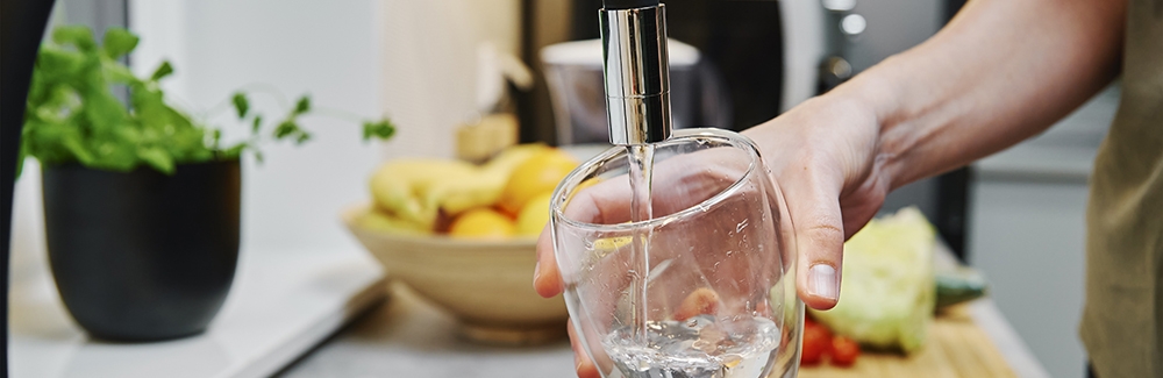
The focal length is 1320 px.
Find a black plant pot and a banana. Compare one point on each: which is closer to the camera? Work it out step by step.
Black plant pot: pixel (142, 245), depth ≈ 102.6 cm
Banana: pixel (443, 184), depth ≈ 123.8 cm
Comparison: 102.6 < 123.8
Closer to the camera: black plant pot
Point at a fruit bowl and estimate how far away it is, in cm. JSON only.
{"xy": [470, 282], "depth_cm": 114.3}
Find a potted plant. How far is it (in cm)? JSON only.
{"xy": [136, 191], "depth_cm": 102.2}
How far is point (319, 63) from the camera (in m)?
1.480
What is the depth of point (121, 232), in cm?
102.1
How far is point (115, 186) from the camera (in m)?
1.016
